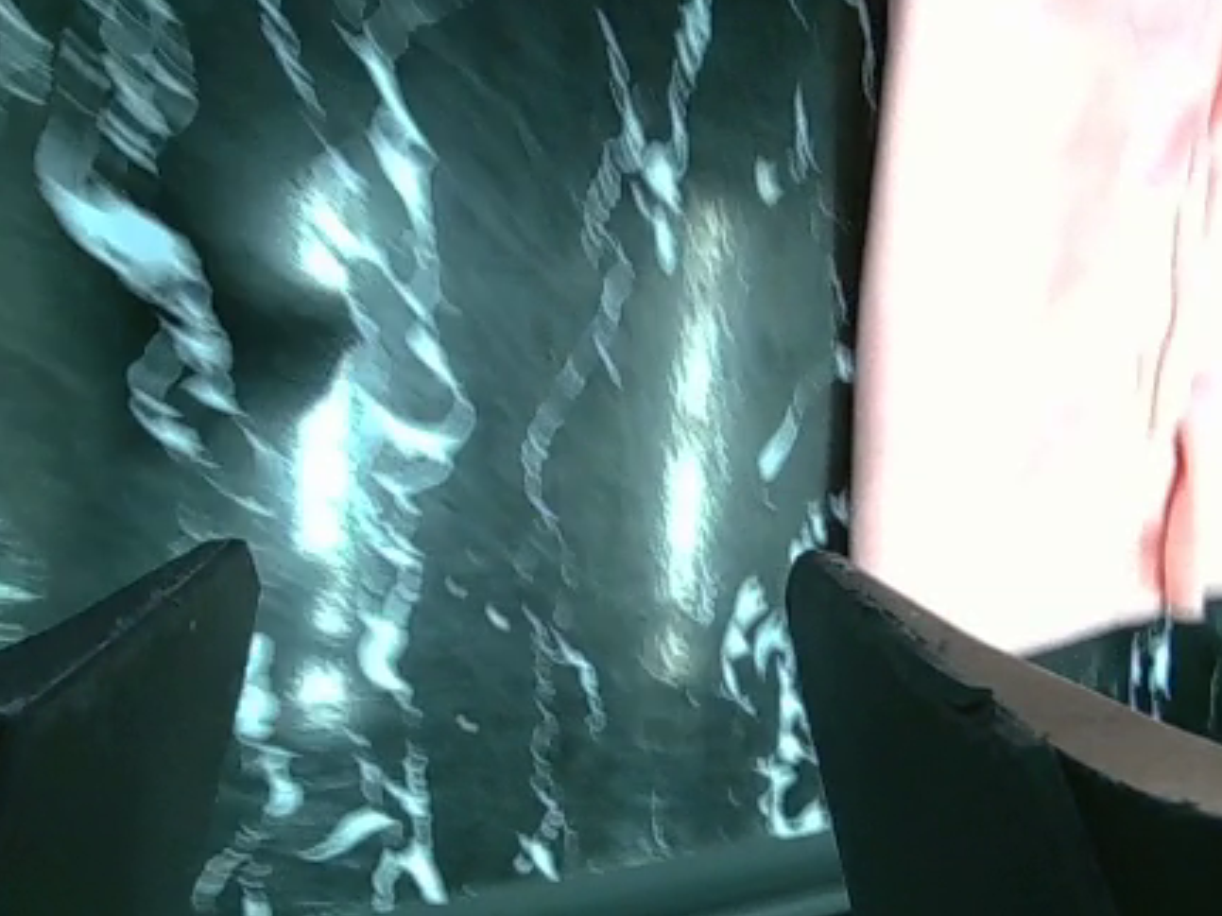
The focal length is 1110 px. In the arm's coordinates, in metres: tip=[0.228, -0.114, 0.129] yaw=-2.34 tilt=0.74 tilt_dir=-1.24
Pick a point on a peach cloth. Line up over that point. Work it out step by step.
Peach cloth: pixel (1163, 75)
Spot straight below the gripper: (324, 414)
Gap right in the image: about 0.246 m
Gap up in the image: about 0.088 m
Image right, in the arm's axes = (cos(yaw), sin(yaw)) = (cos(-2.34), sin(-2.34)) = (-0.696, -0.718)
Image up, in the arm's axes = (-sin(yaw), cos(yaw)) = (0.718, -0.696)
Move = gap right * image right + gap up * image up = 0.246 * (-0.696, -0.718) + 0.088 * (0.718, -0.696) = (-0.108, -0.238) m
Goal = tip + move = (0.228, -0.114) + (-0.108, -0.238) = (0.120, -0.352) m
Distance to move = sqrt((-0.108)^2 + (-0.238)^2) = 0.261 m
Already lined up (within 0.02 m)? 0.261 >= 0.02, so no
